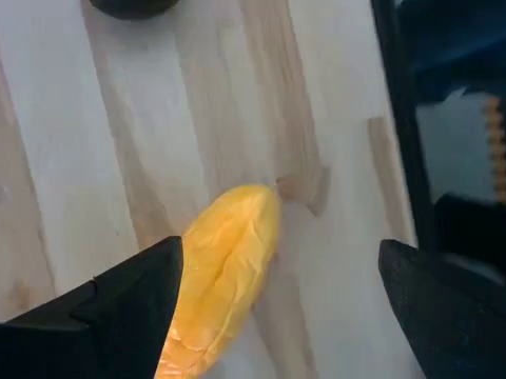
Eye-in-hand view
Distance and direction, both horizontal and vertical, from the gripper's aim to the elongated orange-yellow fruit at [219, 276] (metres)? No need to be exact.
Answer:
Left 0.02m, down 0.03m.
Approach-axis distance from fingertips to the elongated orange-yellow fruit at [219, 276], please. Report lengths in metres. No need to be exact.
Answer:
0.04m.
